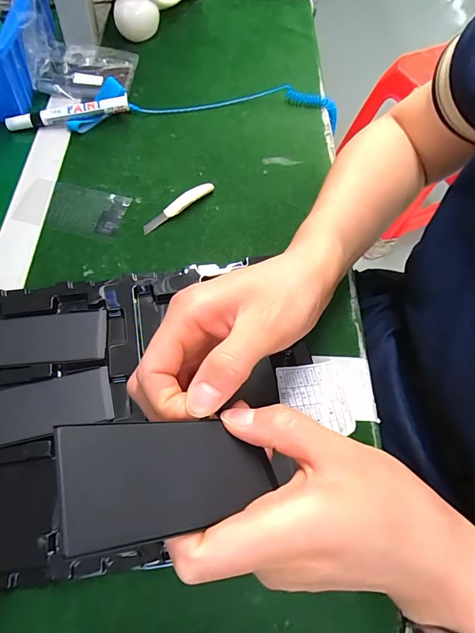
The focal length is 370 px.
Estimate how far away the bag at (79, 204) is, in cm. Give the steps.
Edge pixels: (20, 196), (122, 219)
Physical span across the line of sight: about 10.7 cm
Span in the image = sqrt((122 - 20)^2 + (219 - 196)^2) = 105 px
Depth = focal length * physical span / span in the image = 370 * 10.7 / 105 = 37.7 cm
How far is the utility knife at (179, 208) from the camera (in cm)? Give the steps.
Edge pixels: (143, 230), (212, 183)
Physical span across the line of sight: about 8.4 cm
Span in the image = sqrt((212 - 143)^2 + (230 - 183)^2) = 83 px
Depth = focal length * physical span / span in the image = 370 * 8.4 / 83 = 37.4 cm
